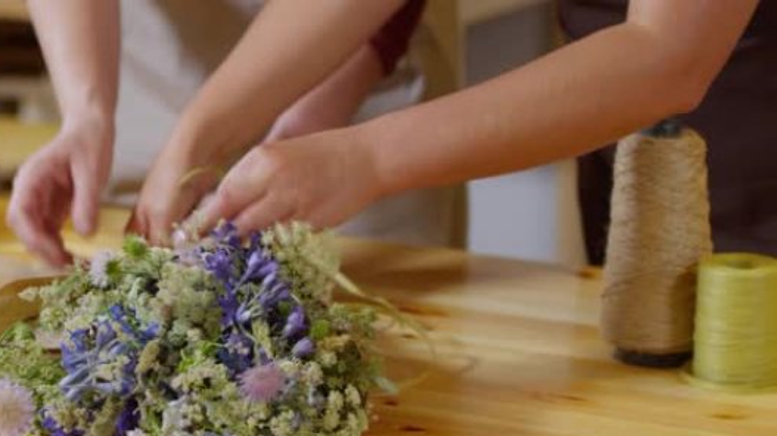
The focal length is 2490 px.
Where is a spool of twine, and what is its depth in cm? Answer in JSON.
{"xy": [655, 245], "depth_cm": 181.6}
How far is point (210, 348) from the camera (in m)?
1.642
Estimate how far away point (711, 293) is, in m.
1.781
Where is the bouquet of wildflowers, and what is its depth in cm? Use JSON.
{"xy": [192, 366], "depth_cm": 162.8}
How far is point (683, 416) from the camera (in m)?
1.763
